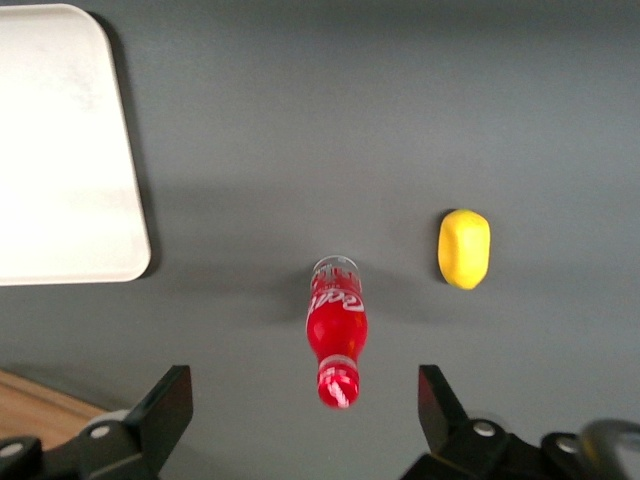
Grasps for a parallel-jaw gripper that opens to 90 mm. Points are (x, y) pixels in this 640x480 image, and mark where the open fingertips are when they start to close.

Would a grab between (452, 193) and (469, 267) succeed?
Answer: No

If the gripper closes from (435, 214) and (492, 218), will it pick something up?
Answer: Yes

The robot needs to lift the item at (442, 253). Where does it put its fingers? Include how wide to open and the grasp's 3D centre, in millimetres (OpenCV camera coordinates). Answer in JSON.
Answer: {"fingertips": [[419, 250], [501, 252]], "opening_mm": 85, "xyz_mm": [139, 12, 395]}

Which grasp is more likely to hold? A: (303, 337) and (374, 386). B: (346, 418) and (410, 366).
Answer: A

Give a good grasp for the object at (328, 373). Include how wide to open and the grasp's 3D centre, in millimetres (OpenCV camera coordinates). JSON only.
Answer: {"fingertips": [[301, 357], [372, 355]], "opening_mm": 50, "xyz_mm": [9, 82, 273]}

